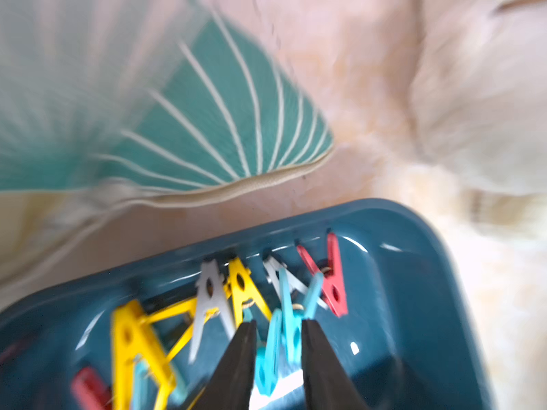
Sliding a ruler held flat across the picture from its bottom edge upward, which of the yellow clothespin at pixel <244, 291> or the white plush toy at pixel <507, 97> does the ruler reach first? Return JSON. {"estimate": "the yellow clothespin"}
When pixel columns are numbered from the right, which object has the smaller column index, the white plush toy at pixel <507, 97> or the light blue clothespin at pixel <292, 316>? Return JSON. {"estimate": "the white plush toy"}
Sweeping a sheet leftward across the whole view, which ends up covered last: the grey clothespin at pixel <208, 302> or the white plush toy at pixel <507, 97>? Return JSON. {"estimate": "the grey clothespin"}
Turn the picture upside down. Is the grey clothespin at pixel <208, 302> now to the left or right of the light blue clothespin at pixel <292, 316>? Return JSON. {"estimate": "right"}
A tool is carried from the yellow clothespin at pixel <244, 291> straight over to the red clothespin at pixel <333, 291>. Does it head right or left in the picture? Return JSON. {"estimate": "right"}
